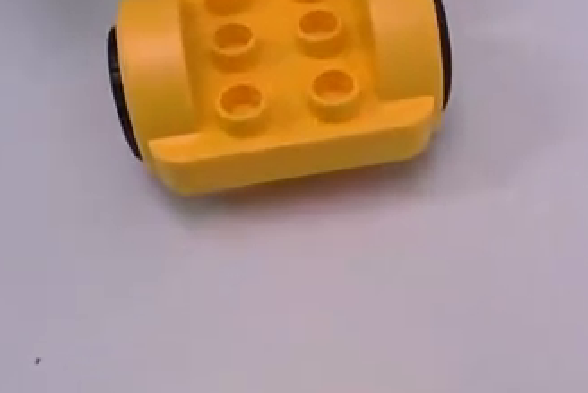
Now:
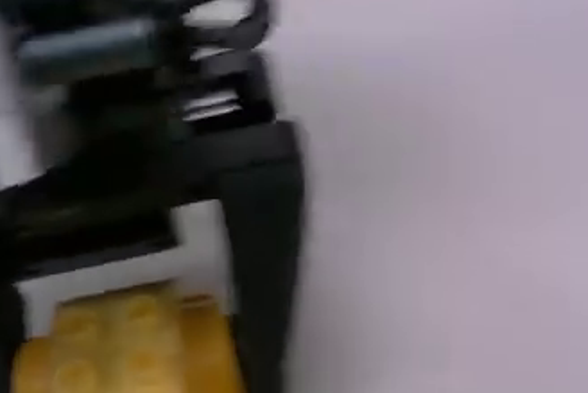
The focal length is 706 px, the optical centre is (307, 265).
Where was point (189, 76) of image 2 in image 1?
out of view
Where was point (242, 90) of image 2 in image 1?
moved
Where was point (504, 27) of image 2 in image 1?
out of view
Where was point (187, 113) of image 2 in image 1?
out of view
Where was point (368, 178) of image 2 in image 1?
out of view
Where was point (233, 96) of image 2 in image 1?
out of view
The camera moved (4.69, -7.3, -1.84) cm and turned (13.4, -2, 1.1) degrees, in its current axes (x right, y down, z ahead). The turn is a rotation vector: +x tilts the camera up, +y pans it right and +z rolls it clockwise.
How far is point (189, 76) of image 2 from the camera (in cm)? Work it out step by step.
In image 1: out of view, so can't triangulate
Depth ~ 16.0 cm
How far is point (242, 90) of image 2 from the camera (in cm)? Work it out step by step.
In image 1: it moved, so can't triangulate
Depth ~ 16.4 cm
